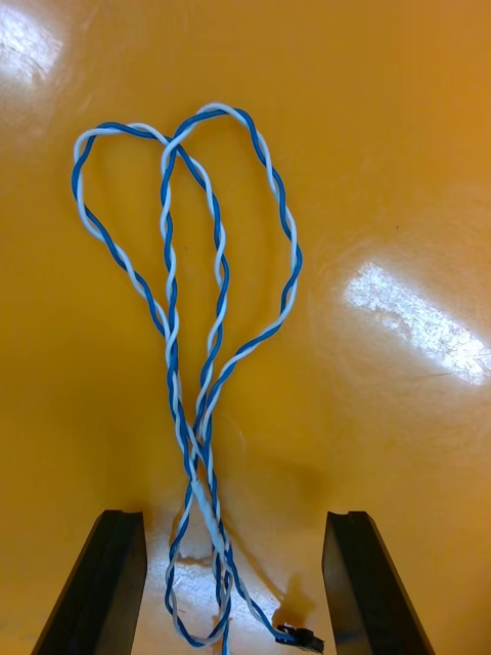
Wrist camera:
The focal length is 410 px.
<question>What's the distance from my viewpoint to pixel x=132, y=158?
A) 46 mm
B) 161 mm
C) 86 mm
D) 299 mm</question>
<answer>C</answer>
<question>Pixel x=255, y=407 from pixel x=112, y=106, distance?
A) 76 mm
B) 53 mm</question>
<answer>A</answer>
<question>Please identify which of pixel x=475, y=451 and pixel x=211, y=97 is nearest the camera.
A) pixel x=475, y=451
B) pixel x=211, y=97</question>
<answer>B</answer>
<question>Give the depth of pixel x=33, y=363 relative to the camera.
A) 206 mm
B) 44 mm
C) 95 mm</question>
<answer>C</answer>
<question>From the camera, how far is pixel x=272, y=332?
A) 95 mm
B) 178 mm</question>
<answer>A</answer>
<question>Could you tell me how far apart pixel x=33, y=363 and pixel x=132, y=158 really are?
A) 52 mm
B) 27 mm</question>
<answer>A</answer>
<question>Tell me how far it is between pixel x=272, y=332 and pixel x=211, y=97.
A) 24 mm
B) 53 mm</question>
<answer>B</answer>
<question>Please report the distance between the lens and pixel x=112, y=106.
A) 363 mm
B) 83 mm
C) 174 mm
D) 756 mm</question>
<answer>B</answer>
